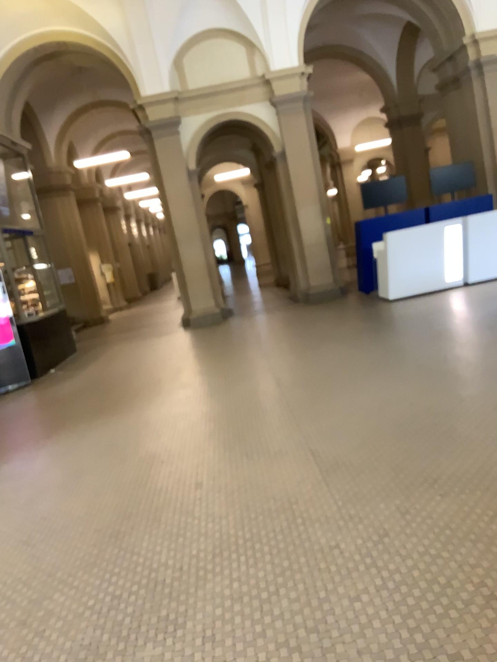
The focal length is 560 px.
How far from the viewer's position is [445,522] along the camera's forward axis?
2.59 m

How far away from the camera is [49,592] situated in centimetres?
269

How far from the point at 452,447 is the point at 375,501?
0.76m

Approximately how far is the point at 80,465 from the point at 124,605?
209cm

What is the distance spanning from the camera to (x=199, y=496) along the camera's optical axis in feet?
11.1

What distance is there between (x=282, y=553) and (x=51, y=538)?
4.81 ft

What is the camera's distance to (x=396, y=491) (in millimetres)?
2971

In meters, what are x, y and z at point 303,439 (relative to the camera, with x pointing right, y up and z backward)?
(0.38, -0.79, -3.98)

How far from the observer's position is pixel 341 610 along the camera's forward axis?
7.02 feet

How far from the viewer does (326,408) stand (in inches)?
178

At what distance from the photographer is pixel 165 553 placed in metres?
2.82

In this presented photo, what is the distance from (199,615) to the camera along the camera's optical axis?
2.29 metres

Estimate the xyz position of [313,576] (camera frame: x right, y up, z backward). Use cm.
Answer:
(27, -106, -238)

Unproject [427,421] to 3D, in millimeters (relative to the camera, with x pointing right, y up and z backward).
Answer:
(1228, -639, -3855)

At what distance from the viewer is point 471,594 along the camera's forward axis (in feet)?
6.87

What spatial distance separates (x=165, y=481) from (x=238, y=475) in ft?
1.69
